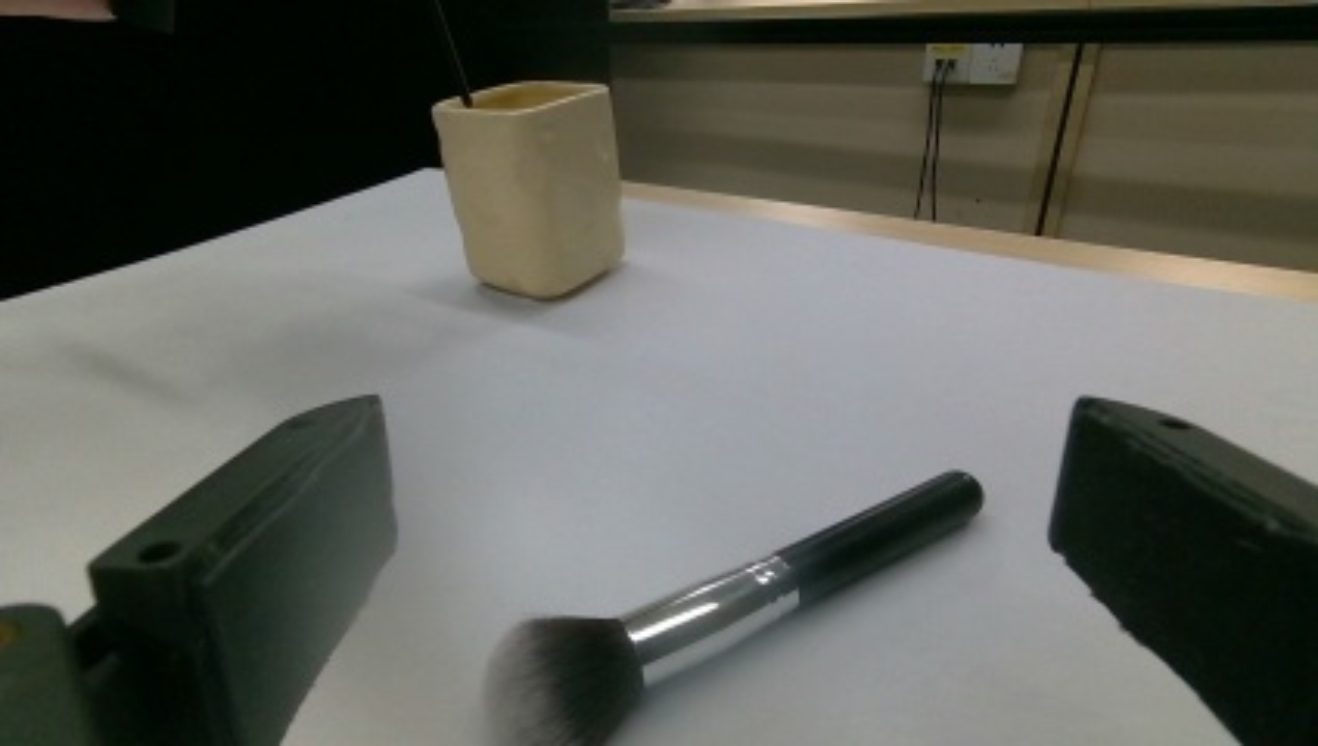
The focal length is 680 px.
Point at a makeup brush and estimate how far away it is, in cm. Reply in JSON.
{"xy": [573, 666], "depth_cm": 16.3}
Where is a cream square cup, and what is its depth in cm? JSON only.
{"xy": [529, 147], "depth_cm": 34.7}
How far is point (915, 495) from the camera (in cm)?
21.6
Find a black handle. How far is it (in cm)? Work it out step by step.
Pixel: (884, 533)
Opposite edges: (872, 508), (897, 558)
Apparent size = √((897 − 872)² + (558 − 508)²) = 56 px
True size ≈ 1.6 cm
Depth = focal length × true size ÷ apparent size = 680 × 1.6 ÷ 56 = 19.4 cm
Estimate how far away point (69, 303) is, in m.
0.455
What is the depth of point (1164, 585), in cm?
7.0
